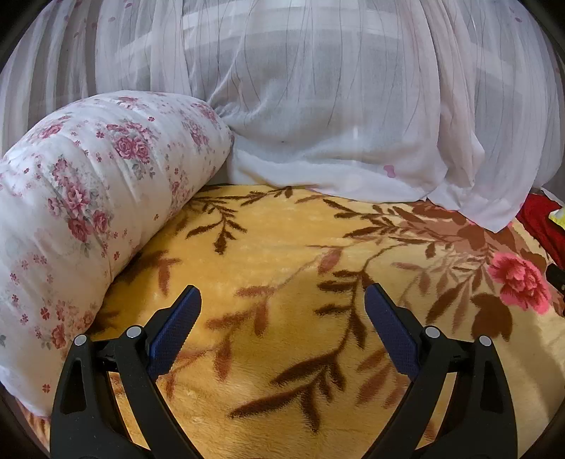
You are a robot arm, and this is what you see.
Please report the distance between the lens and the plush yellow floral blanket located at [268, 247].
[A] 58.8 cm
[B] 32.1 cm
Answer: B
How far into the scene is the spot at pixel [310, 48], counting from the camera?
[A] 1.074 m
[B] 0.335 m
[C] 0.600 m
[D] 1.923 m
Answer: B
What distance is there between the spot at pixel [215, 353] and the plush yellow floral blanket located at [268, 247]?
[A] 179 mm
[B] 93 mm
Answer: A
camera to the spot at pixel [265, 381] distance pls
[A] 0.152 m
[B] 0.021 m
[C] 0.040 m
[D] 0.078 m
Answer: A
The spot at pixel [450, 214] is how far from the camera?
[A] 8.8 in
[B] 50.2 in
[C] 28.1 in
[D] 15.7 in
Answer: D
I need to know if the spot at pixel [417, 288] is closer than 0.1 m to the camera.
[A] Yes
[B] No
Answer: B
